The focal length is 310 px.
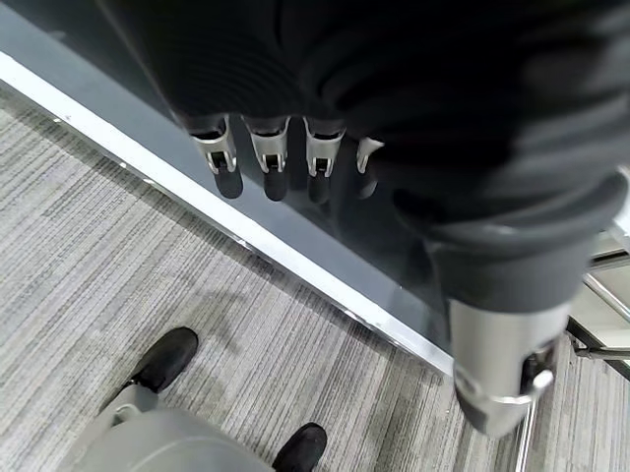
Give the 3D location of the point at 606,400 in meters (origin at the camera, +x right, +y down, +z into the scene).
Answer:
(0.944, 0.488, 1.001)

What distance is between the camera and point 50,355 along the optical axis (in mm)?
492

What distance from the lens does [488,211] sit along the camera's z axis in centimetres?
7.8

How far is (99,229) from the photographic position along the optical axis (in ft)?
1.85

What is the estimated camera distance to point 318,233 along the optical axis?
1.866ft

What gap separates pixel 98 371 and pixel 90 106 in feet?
1.39

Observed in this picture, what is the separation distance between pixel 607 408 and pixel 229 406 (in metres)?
1.21

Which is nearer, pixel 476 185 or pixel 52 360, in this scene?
pixel 476 185

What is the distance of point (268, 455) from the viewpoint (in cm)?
57.2

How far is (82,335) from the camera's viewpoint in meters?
0.52

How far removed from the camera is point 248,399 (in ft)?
1.92

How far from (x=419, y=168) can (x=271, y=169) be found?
11.8 cm

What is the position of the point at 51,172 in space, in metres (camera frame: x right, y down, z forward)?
(-0.487, -0.146, 0.560)

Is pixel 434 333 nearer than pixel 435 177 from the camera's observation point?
No

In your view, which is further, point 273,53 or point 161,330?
point 161,330

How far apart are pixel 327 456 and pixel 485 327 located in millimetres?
643

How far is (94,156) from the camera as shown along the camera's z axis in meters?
0.59
